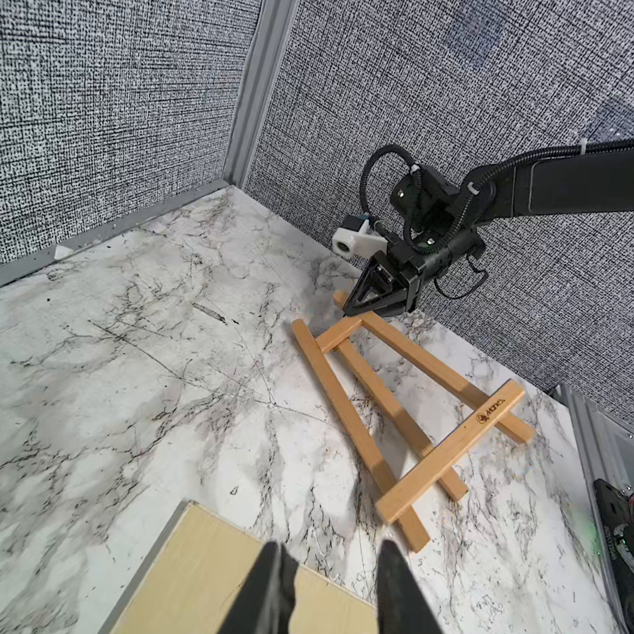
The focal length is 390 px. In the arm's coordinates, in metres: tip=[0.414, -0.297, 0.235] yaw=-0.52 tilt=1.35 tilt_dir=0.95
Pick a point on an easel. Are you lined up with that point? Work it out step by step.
Easel: pixel (401, 491)
Going straight down, the gripper lands: below the picture
Error right in the picture ≈ 0.157 m
Error up in the picture ≈ 0.142 m
Picture right, in the arm's axes = (cos(yaw), sin(yaw)) = (cos(-0.52), sin(-0.52)) = (0.868, -0.497)
Picture up, in the arm's axes = (-sin(yaw), cos(yaw)) = (0.497, 0.868)
Move = error right × picture right + error up × picture up = 0.157 × (0.868, -0.497) + 0.142 × (0.497, 0.868) = (0.207, 0.045) m
New position = tip + move = (0.414, -0.297) + (0.207, 0.045) = (0.621, -0.252) m
Distance to move = √(0.207² + 0.045²) = 0.212 m
Lined up (within 0.02 m)? 0.212 ≥ 0.02, so no
